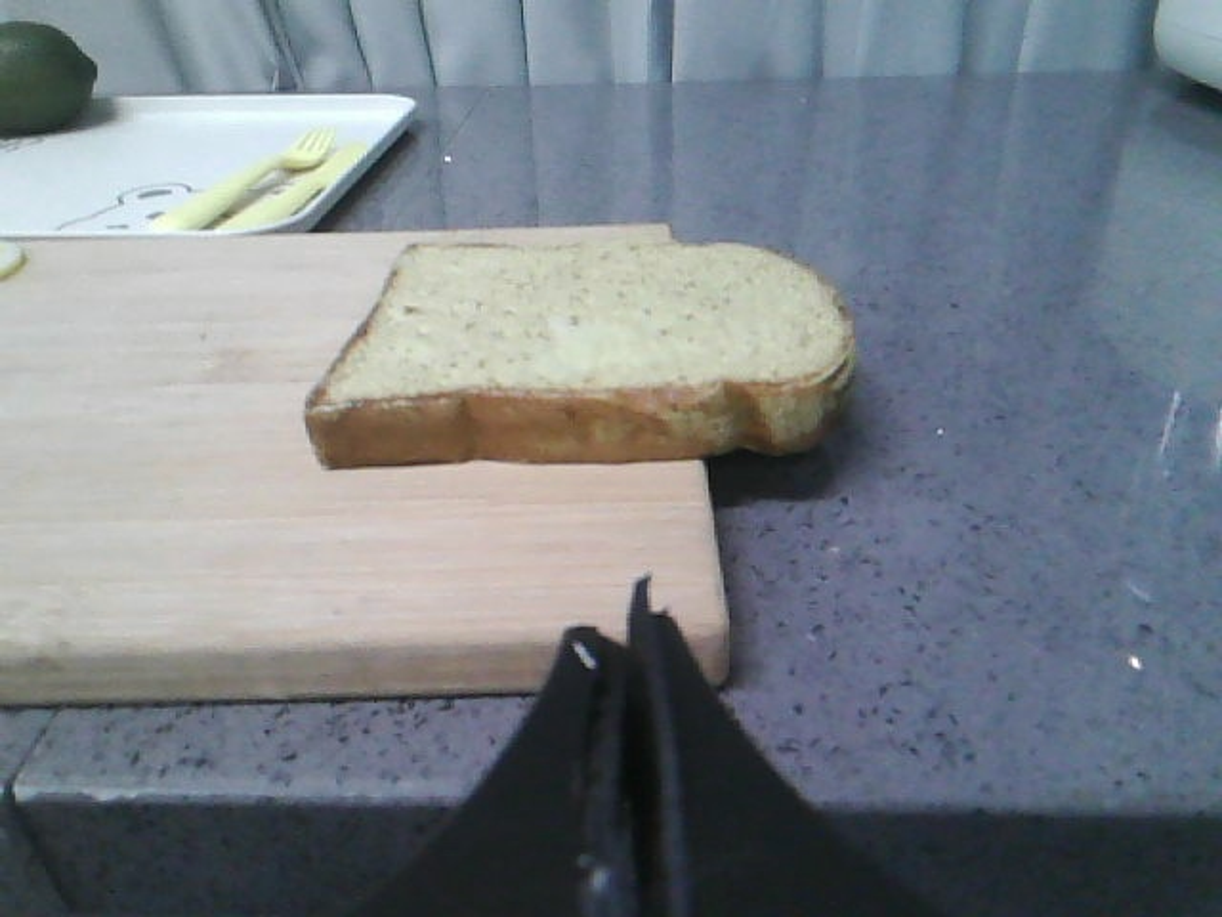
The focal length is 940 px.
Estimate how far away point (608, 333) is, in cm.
26.4
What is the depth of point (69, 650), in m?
0.193
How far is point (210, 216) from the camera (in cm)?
44.6
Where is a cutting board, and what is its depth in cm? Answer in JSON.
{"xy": [184, 554], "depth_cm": 21.5}
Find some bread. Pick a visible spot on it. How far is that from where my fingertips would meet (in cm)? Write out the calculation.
Where the fingertips would meet: at (628, 694), depth ≈ 11.7 cm
Bread: at (587, 352), depth ≈ 25.4 cm
Ahead = object depth - fingertip depth = 25.4 - 11.7 = 13.7 cm
Right of the fingertips ≈ -0.8 cm
Down from the fingertips ≈ -5.5 cm
Total distance = √(ahead² + right² + down²) = √(13.7² + (-0.8)² + (-5.5)²) = 14.8 cm
